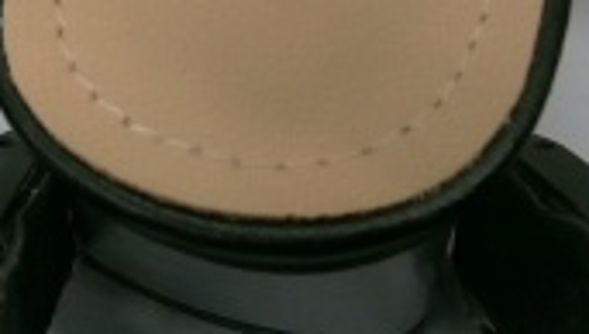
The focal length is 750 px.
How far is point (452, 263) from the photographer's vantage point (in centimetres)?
10.7

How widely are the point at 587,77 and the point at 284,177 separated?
7.7 cm

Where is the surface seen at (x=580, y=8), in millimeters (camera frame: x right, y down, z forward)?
(49, -28, 135)

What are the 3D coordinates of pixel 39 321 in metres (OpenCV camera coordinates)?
(-0.027, 0.017, 0.078)

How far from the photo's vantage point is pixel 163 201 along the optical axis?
0.214ft

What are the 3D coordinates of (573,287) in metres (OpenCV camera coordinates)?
(0.025, 0.011, 0.074)

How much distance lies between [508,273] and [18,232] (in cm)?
5.2

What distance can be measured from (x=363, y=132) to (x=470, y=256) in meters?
0.028

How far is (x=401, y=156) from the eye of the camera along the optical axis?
72 millimetres

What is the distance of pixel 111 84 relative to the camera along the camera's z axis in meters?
0.068

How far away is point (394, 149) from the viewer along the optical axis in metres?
0.073

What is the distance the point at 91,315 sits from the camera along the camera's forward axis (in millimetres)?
106

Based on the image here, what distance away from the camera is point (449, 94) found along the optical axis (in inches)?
2.96

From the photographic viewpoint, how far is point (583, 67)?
13.0cm

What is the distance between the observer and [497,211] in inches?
3.43

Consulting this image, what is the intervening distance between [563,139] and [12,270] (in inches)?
3.53
